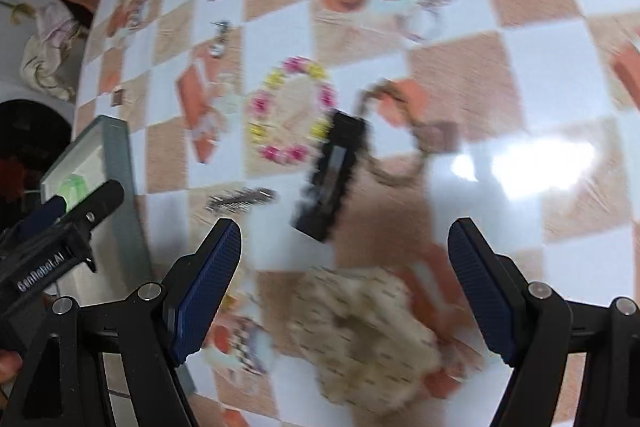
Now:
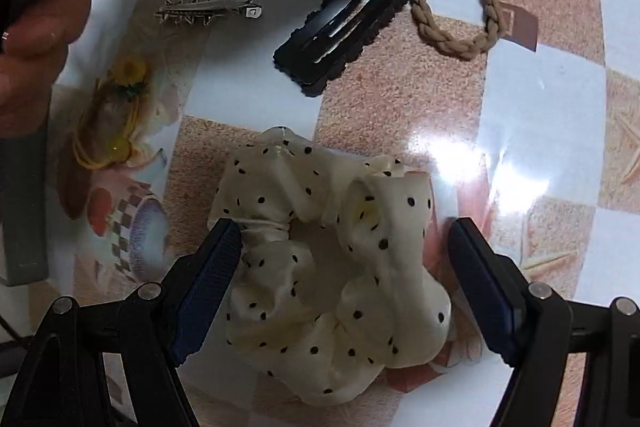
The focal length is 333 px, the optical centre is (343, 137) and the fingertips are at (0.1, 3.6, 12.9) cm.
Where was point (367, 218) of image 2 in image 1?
[371, 308]
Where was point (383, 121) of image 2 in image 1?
[371, 244]
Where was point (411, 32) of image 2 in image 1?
[369, 179]
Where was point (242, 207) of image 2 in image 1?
[307, 318]
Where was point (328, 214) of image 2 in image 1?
[354, 310]
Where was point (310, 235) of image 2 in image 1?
[350, 323]
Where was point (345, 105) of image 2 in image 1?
[345, 241]
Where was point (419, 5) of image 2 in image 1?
[366, 159]
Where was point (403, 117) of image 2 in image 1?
[382, 237]
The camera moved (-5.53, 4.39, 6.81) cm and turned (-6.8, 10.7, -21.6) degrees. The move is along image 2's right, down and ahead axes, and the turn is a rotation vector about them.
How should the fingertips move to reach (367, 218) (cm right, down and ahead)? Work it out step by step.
Match in image 1: (371, 308)
Lens distortion: large, but it has little effect on this depth
Without the rotation = (371, 308) rotated by (6.8, -10.7, 21.6) degrees = (254, 251)
Shift in x = 254 − 367 = -113 px
Pixels from centre = 254 − 343 = -89 px
Depth = (focal length × move right − pixels from centre × move ahead) ÷ shift = (333 × (-5.53) − (-89) × 6.81) ÷ (-113) = (-1841.49 − (-606.09)) ÷ (-113) = -1235.4 ÷ (-113) = 10.9 cm
Right of the camera = (x − centre x) × depth ÷ focal length = (367 − 343) × 10.9 ÷ 333 = 0.8 cm
Down from the camera = (y − centre y) × depth ÷ focal length = (218 − 137) × 10.9 ÷ 333 = 2.7 cm
Offset = (right, down, depth) − fingertips = (0.8, 2.7, 10.9) − (0.1, 3.6, 12.9) = (0.7, -0.9, -2.0) cm
Between the fingers? maybe
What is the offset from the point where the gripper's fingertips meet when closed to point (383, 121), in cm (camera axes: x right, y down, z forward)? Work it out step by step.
Match in image 1: (371, 244)
Lens distortion: small
Without the rotation = (371, 244) rotated by (6.8, -10.7, 21.6) degrees = (277, 195)
Shift in x = 277 − 383 = -106 px
Pixels from centre = 277 − 343 = -66 px
Depth = (focal length × move right − pixels from centre × move ahead) ÷ shift = (333 × (-5.53) − (-66) × 6.81) ÷ (-106) = (-1841.49 − (-449.46)) ÷ (-106) = -1392.03 ÷ (-106) = 13.1 cm
Right of the camera = (x − centre x) × depth ÷ focal length = (383 − 343) × 13.1 ÷ 333 = 1.6 cm
Down from the camera = (y − centre y) × depth ÷ focal length = (121 − 137) × 13.1 ÷ 333 = -0.6 cm
Offset = (right, down, depth) − fingertips = (1.6, -0.6, 13.1) − (0.1, 3.6, 12.9) = (1.5, -4.2, 0.2) cm
Between the fingers? no
